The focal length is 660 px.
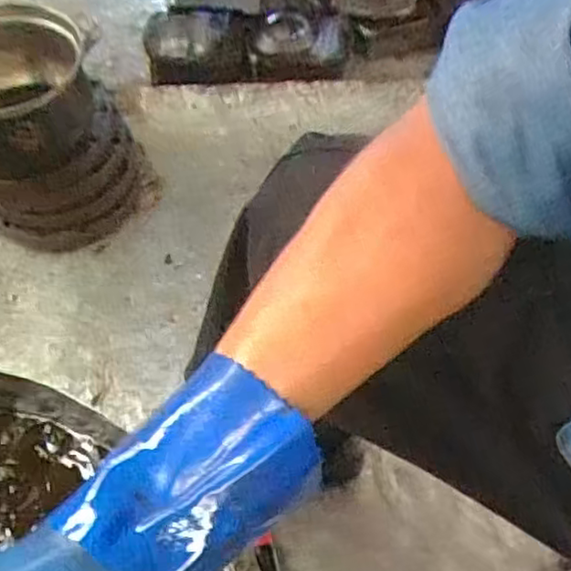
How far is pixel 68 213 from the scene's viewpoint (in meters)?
1.070

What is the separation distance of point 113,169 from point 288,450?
2.906ft

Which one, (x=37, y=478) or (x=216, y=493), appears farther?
(x=37, y=478)

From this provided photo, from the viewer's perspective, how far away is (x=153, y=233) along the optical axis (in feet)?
3.705

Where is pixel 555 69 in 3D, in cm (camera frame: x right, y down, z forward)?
(10.7, -8.5, 27.6)

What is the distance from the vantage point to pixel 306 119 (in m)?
1.313

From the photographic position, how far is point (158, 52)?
4.895 feet

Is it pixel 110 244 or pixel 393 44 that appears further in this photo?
pixel 393 44

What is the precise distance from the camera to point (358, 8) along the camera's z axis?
1409 millimetres

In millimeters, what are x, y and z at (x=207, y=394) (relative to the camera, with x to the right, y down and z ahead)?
(-36, 51, 307)

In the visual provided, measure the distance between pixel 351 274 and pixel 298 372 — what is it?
5.2cm

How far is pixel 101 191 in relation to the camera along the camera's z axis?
3.561ft

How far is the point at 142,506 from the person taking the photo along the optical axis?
0.289 metres

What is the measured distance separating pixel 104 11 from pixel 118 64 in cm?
15.4

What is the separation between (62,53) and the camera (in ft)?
3.477

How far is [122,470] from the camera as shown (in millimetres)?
299

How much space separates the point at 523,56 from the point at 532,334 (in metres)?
0.172

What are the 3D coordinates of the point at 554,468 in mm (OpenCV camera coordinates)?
(176, 120, 438)

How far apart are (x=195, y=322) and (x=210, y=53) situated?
2.430 ft

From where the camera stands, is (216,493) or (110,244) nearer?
(216,493)

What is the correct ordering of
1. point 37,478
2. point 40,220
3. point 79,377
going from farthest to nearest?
point 40,220, point 79,377, point 37,478

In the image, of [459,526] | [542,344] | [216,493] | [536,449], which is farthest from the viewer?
[459,526]

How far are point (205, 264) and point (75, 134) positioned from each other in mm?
287
